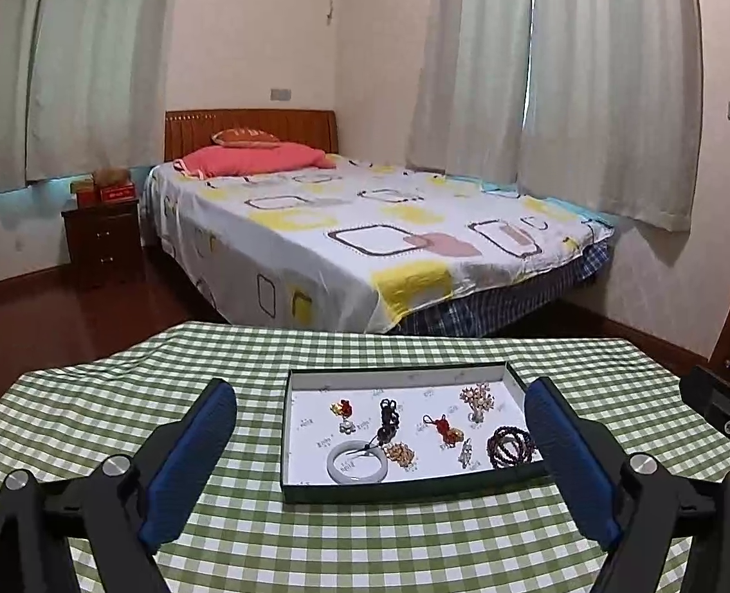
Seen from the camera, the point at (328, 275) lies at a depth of 2.8 ft.
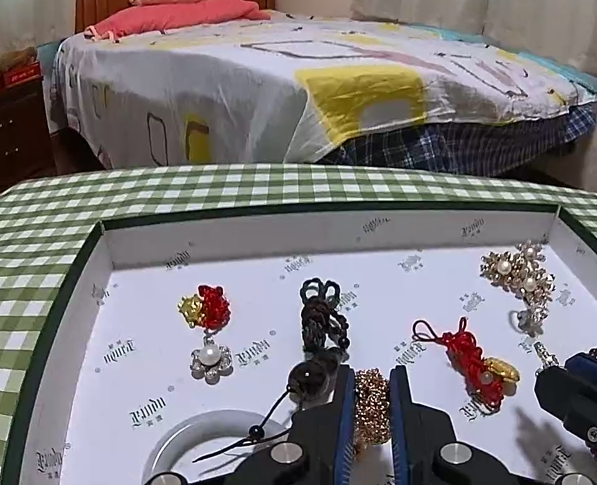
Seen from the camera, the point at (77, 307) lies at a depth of 0.6 ft.
